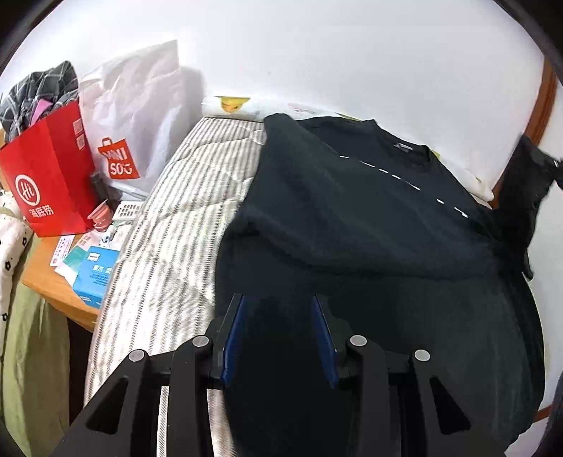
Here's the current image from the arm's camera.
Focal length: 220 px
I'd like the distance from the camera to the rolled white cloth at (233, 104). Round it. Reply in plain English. Around 35 cm.
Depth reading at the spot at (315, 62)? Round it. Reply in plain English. Approximately 33 cm.
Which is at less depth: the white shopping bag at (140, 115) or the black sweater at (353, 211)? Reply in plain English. The black sweater is closer.
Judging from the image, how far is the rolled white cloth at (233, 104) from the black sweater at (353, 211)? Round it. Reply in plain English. That's roughly 29 cm.
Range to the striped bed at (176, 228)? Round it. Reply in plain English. About 19 cm.
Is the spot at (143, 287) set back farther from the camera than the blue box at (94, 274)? No
